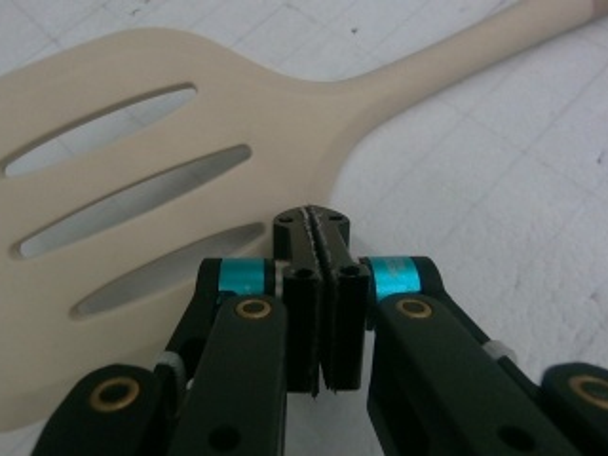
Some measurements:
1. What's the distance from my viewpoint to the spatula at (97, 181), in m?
0.110
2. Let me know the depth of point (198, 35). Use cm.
13.5
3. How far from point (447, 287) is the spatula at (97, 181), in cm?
9.8
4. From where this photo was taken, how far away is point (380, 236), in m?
0.116
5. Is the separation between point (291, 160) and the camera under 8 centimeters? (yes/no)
no
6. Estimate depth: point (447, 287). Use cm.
10.9
